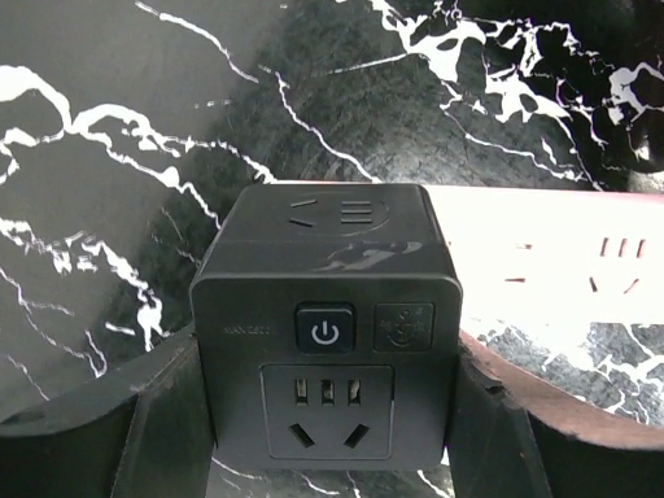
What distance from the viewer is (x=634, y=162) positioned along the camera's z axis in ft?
0.74

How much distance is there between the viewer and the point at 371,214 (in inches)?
5.53

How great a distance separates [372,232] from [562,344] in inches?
5.54

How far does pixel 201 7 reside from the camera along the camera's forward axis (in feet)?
0.66

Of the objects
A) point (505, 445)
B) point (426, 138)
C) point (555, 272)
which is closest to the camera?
point (505, 445)

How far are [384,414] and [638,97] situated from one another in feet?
0.64

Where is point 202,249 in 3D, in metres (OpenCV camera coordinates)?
(-0.052, 0.000, 0.204)

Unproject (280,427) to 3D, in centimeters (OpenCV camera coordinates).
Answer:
(-1.3, 4.4, 12.3)

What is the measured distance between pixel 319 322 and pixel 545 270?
113 mm

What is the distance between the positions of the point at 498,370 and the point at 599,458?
4.7 cm

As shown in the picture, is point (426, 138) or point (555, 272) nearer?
point (555, 272)

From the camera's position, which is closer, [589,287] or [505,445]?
[505,445]

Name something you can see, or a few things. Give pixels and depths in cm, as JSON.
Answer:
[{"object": "black cube-shaped plug adapter", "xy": [327, 295], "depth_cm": 11.2}, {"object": "pink power strip", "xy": [584, 262], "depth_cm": 18.9}]

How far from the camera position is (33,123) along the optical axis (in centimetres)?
19.5

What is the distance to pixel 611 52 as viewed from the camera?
222 millimetres

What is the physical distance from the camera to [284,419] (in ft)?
0.40

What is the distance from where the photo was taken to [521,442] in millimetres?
78

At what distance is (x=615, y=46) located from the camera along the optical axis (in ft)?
0.73
